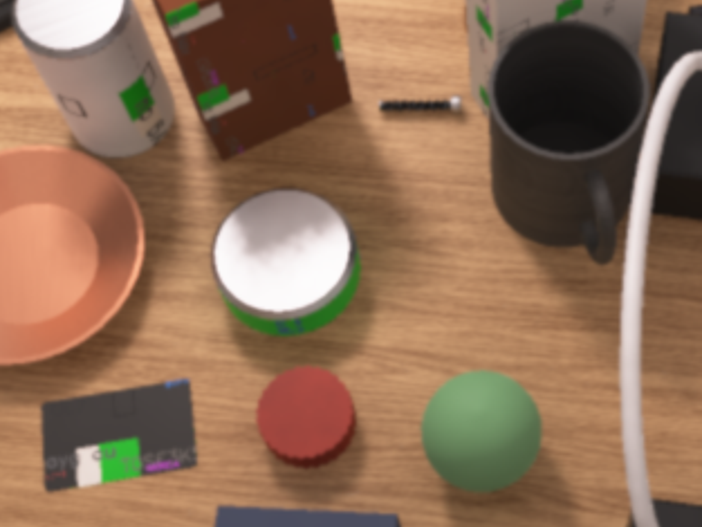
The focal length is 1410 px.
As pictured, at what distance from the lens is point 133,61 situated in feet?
2.729

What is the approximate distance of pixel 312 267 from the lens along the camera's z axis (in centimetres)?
82.5

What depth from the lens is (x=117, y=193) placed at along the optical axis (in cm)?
87.7

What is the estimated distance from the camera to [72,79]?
2.692 feet

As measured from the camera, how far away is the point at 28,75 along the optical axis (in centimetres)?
94.1

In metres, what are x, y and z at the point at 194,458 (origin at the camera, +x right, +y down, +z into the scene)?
(-0.088, 0.111, 0.821)

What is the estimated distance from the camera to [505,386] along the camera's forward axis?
75.7 cm

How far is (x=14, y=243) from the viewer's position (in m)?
0.886

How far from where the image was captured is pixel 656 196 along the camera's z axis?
2.723 ft

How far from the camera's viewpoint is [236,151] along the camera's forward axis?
0.896 m
